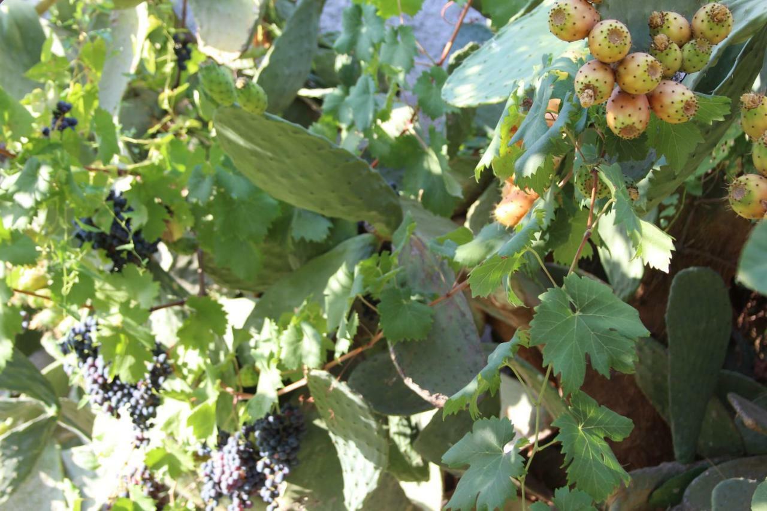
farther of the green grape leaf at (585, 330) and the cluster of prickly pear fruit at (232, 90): cluster of prickly pear fruit
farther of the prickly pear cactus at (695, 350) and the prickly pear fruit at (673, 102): prickly pear cactus
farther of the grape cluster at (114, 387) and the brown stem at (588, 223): grape cluster
